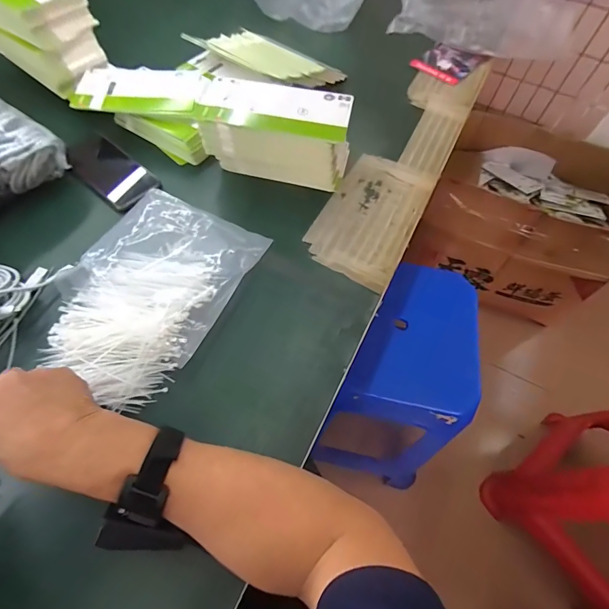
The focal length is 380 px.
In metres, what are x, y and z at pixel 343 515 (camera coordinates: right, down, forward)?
(0.032, 0.172, 0.313)

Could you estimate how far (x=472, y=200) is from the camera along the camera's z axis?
100.9cm

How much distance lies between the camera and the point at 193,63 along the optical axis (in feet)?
2.077

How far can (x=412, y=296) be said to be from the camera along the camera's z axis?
742mm

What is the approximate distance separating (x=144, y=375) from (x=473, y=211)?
3.066 feet

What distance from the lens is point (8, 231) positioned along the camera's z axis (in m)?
0.507

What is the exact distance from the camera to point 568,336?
1.614 m

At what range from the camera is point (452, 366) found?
684 millimetres

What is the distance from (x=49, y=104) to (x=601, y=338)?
1.836m

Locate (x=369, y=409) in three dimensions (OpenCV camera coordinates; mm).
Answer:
(112, 180, 658)

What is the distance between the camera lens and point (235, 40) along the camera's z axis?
63.2 centimetres

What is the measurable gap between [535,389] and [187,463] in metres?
1.848

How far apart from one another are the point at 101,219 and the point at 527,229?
1.004 meters

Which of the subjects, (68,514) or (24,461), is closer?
(24,461)

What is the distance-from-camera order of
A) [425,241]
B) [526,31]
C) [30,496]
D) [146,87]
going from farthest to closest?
[425,241] → [526,31] → [146,87] → [30,496]

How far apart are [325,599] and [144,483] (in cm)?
15.9

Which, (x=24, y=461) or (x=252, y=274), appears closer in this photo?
(x=24, y=461)

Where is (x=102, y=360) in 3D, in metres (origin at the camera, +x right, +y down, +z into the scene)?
(-0.222, 0.062, 0.420)

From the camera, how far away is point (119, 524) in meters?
0.316

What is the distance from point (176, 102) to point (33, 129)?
0.198 metres

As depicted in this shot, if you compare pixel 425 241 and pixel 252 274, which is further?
pixel 425 241

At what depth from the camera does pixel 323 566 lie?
0.303 metres

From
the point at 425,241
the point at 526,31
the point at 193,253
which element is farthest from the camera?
the point at 425,241
